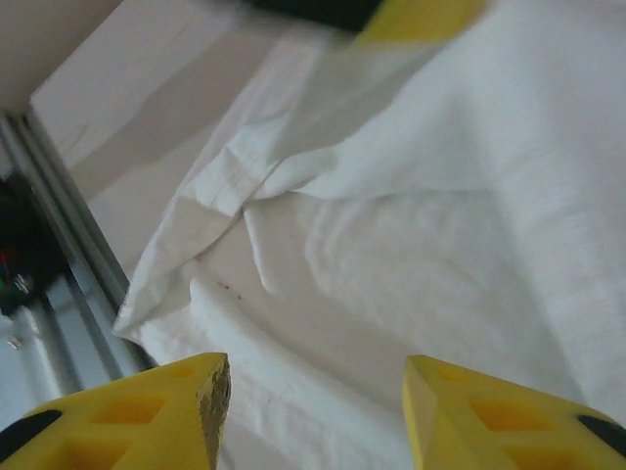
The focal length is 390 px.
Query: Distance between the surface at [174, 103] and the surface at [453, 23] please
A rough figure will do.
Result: 0.32 metres
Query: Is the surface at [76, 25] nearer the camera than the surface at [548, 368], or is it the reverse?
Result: the surface at [548, 368]
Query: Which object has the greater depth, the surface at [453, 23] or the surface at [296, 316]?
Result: the surface at [296, 316]
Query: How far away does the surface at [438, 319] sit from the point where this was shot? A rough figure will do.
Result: 0.19 metres
